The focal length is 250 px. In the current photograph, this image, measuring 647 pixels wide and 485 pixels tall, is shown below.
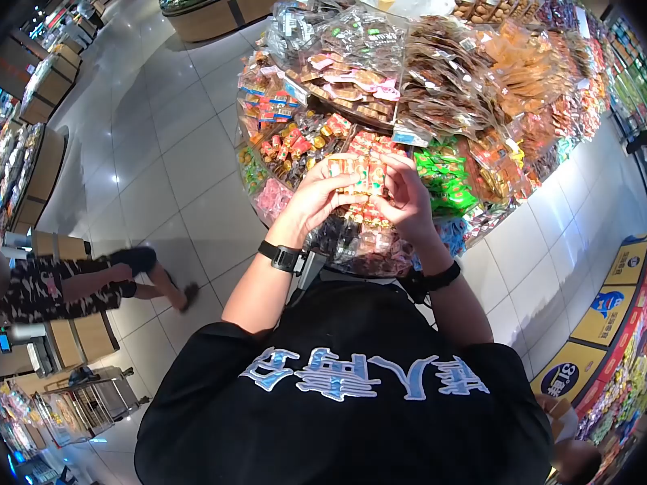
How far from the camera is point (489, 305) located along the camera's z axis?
152.8 centimetres

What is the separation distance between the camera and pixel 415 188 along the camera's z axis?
13.51 inches

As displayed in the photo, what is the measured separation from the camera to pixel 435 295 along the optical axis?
15.31 inches

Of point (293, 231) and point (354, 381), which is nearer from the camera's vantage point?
point (354, 381)

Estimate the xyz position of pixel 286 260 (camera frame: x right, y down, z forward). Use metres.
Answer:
(-0.056, 0.027, 0.376)

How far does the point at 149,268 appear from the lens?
1.129 meters

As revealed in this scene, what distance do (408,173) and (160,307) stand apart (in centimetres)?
175.6

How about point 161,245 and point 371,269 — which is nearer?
point 371,269

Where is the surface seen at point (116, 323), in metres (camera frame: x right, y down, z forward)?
(-1.754, 0.696, 1.482)

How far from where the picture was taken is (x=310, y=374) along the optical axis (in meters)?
0.230

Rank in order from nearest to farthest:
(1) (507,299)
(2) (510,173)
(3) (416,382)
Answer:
(3) (416,382) < (2) (510,173) < (1) (507,299)

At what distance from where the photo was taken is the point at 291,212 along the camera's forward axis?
0.372m

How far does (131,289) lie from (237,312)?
1.231m

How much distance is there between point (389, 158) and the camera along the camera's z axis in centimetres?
34.9

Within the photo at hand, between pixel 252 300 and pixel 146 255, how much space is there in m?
1.114

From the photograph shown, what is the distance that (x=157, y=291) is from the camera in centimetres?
125.4

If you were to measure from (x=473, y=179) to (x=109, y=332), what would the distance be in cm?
261.3

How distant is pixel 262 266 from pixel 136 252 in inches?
43.20

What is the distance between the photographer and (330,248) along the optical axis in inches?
34.59

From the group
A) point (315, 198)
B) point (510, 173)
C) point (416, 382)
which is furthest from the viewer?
point (510, 173)

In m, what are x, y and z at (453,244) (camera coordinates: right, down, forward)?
(0.495, 0.008, 0.856)

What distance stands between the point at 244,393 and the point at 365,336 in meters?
0.167

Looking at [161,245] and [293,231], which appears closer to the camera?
[293,231]
